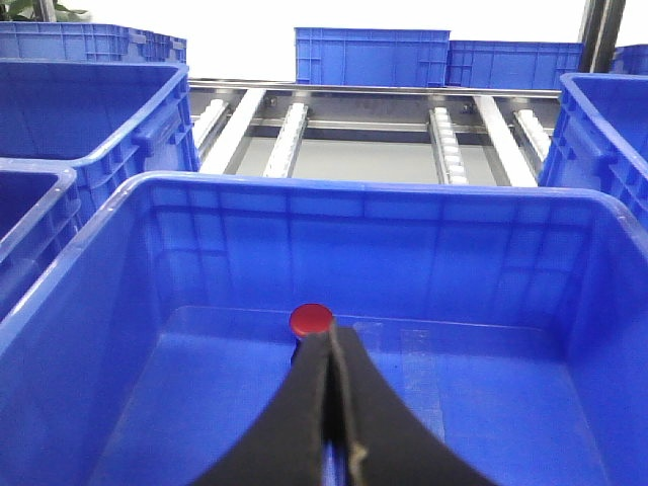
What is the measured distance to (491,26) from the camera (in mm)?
2007

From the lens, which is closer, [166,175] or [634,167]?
[166,175]

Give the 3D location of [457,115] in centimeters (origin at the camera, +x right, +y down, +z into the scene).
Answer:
(29.6, -25.1, 108.6)

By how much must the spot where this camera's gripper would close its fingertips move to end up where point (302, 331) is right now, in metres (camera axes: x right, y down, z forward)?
(-0.019, 0.053, 0.305)

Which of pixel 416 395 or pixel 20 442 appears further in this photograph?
pixel 416 395

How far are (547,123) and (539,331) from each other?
2.295 feet

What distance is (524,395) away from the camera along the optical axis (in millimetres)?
453

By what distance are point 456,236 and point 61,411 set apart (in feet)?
1.13

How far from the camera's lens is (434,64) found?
56.23 inches

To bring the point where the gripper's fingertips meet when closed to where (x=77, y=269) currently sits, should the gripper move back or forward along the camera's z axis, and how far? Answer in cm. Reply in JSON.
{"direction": "forward", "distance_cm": 24.7}

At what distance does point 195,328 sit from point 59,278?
7.64 inches

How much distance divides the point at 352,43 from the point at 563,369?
45.78 inches

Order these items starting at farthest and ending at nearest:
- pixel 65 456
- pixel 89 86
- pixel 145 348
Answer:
pixel 89 86, pixel 145 348, pixel 65 456

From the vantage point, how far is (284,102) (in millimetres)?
1104

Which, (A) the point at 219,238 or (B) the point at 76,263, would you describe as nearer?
(B) the point at 76,263

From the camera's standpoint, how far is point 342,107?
1.10 metres

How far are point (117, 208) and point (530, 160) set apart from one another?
2.547ft

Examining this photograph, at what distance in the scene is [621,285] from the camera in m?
0.39

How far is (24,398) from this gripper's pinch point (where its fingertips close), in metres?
0.27

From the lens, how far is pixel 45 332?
12.80 inches

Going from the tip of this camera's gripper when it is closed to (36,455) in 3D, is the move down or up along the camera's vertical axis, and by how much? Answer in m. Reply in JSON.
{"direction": "down", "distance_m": 0.111}

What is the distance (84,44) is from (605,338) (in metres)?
1.48

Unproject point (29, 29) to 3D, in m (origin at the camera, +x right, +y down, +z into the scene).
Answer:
(-0.782, -0.542, 1.351)

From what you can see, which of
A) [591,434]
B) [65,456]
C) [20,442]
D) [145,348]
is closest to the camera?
[20,442]

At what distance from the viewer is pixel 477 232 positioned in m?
0.46

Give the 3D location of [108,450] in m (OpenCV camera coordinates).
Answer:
(-0.172, 0.177, 0.408)

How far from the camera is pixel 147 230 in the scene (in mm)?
470
